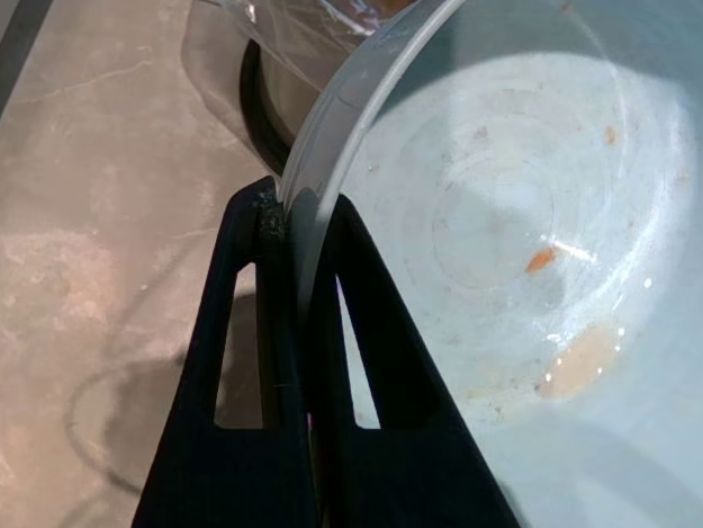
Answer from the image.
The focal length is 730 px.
### how far away is the point at (173, 196) from the camera in this shot
69.0 centimetres.

### The point at (169, 172) to the point at (173, 196), how far?
2.5 centimetres.

### How much distance separates the camera from the point at (199, 59)?
72.3 centimetres.

### Q: distance between the point at (97, 352) and the point at (199, 59)?
31.1 centimetres.

### Quick one: depth of the point at (97, 352)?
65.7 centimetres.

### please estimate depth for the point at (59, 213)
67.2 centimetres.

